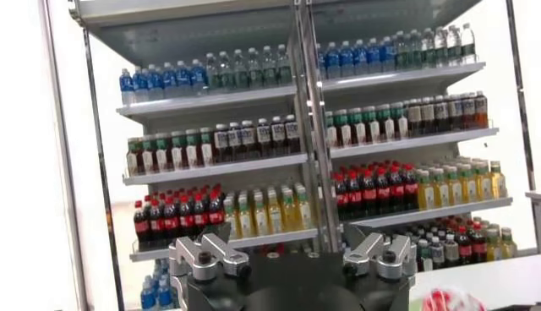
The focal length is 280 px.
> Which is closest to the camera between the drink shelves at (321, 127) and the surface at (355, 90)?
drink shelves at (321, 127)
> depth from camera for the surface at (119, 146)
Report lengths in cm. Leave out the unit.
184.0
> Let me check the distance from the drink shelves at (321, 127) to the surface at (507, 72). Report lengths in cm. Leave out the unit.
172.2
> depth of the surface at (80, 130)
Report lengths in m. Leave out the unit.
1.892
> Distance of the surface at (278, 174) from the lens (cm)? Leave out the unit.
164.1
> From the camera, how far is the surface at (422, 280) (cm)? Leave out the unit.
59.4
